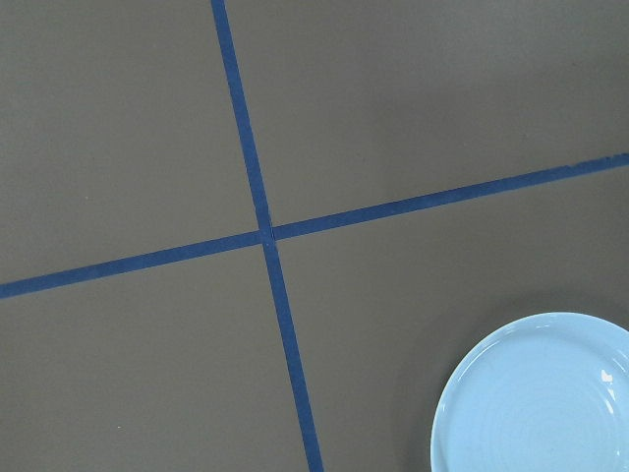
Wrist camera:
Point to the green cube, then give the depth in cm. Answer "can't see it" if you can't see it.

can't see it

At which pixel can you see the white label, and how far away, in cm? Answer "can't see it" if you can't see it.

can't see it

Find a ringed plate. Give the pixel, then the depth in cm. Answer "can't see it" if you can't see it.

(x=536, y=394), 34.4 cm

